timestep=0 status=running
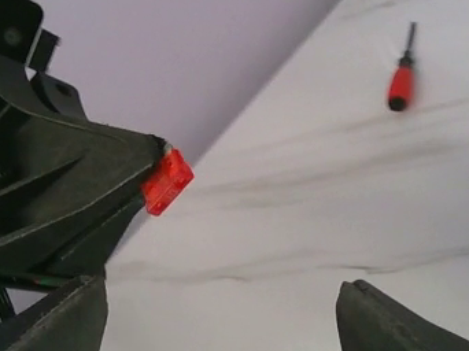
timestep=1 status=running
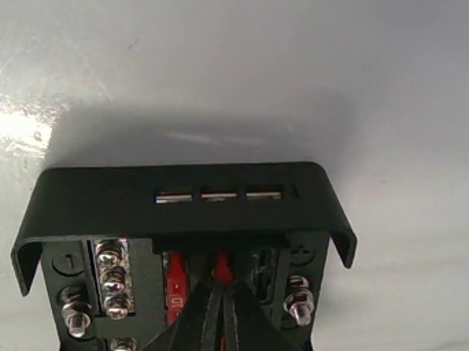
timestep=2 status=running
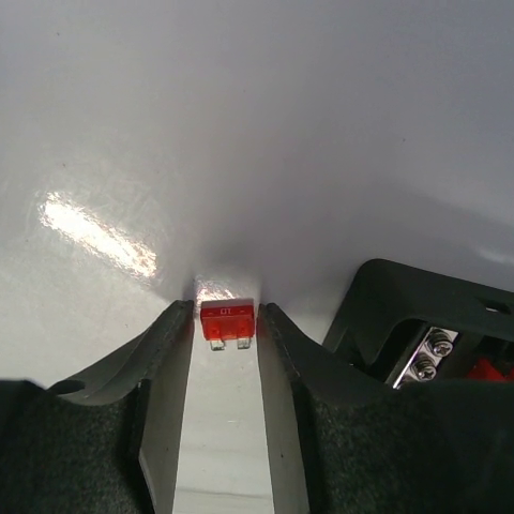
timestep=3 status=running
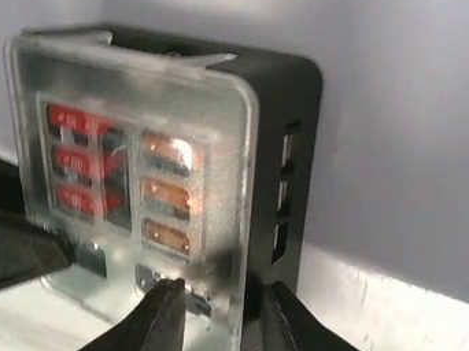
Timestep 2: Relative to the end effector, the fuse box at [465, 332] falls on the right.
